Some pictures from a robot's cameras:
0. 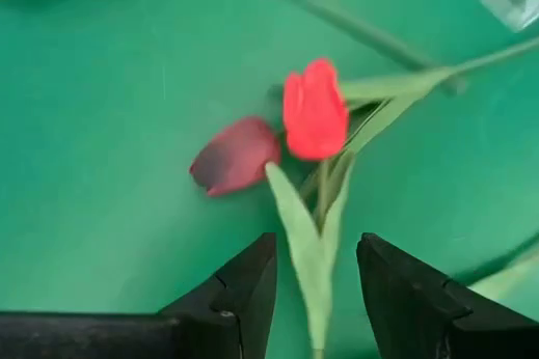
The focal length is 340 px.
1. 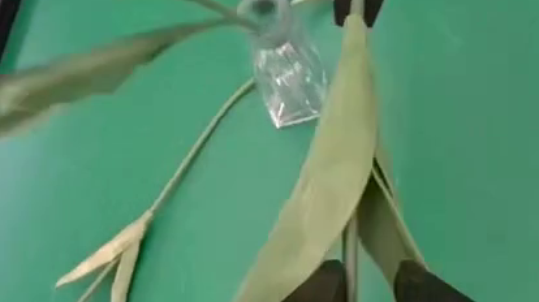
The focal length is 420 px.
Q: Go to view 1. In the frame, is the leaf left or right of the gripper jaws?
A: Left.
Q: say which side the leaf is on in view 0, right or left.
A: Right.
